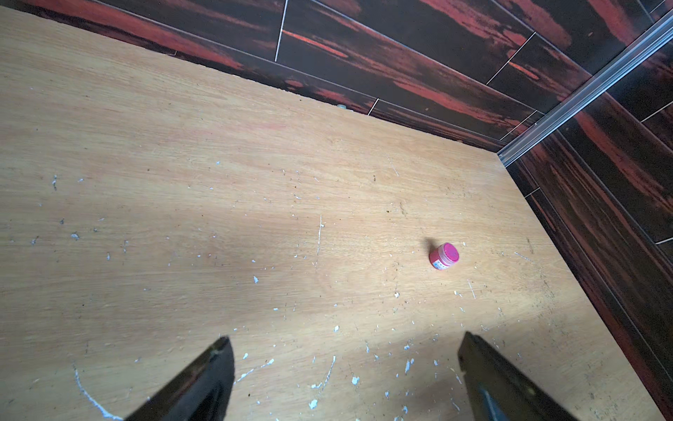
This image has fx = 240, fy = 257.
Input: Figure out whether the spot at <255, 227> or the spot at <441, 139> is nearer the camera.
Output: spot at <255, 227>
Input: Figure out whether the spot at <209, 104> or the spot at <523, 45> is nearer the camera.
Output: spot at <209, 104>
Input: Figure out whether the spot at <117, 358> or the spot at <199, 45> is nearer the camera.
Output: spot at <117, 358>
Input: From where this photo was taken, how far away is the spot at <129, 382> (centimetres)?
Output: 18.5
Input: Say how far the spot at <441, 139> is from the spot at <117, 358>. [centimetres]
Output: 69.6
Input: What is the true 3D distance from the spot at <255, 227> to the spot at <209, 104> (centimetres)?
Output: 20.5
